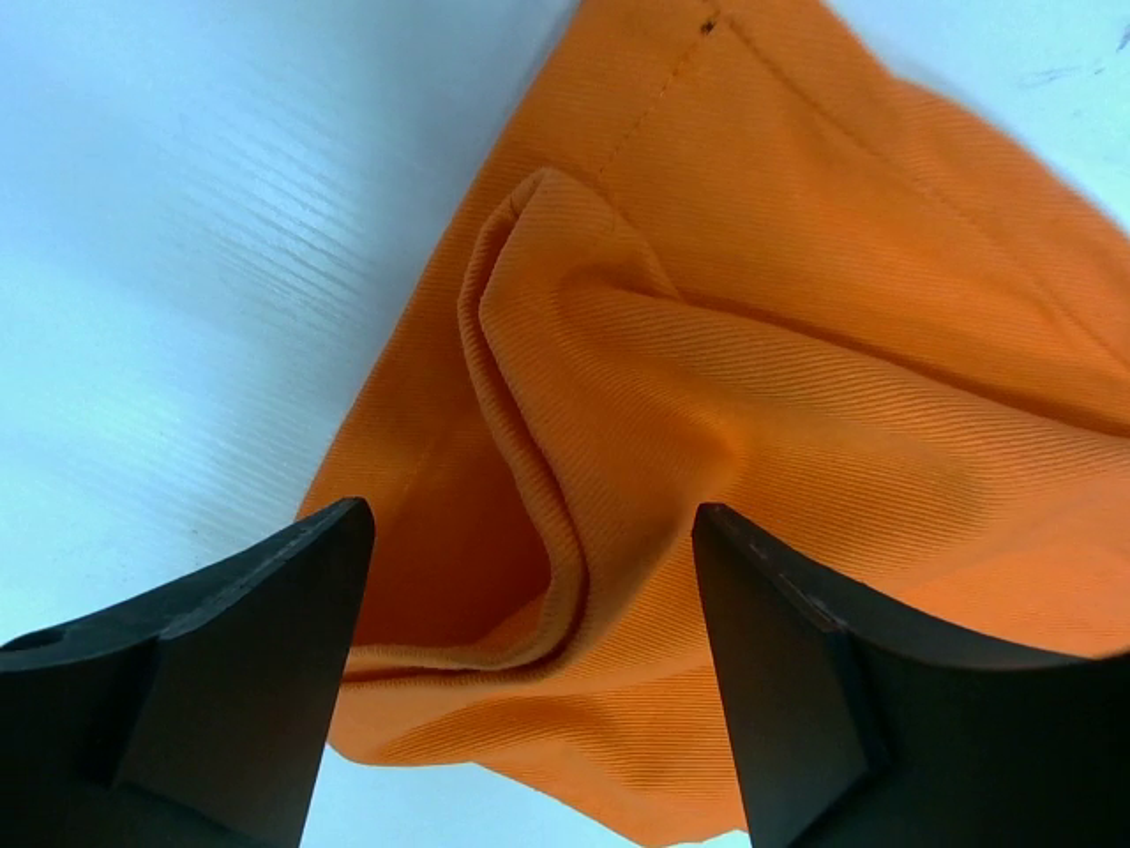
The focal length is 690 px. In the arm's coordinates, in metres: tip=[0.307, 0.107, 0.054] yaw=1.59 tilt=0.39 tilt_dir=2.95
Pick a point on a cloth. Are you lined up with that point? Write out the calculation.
Cloth: at (738, 272)
Going straight down, the gripper lands at: (532, 514)
Offset right in the image: about 0.050 m
Offset up in the image: about 0.044 m
Image right, in the arm's axes = (cos(yaw), sin(yaw)) = (cos(1.59), sin(1.59)) = (-0.019, 1.000)
Image up, in the arm's axes = (-sin(yaw), cos(yaw)) = (-1.000, -0.019)
Move = offset right * image right + offset up * image up = 0.050 * (-0.019, 1.000) + 0.044 * (-1.000, -0.019) = (-0.045, 0.049) m
Target = tip + move = (0.307, 0.107) + (-0.045, 0.049) = (0.262, 0.156) m
Distance to move = sqrt((-0.045)^2 + 0.049^2) = 0.067 m
Lined up (within 0.02 m)? 0.067 >= 0.02, so no
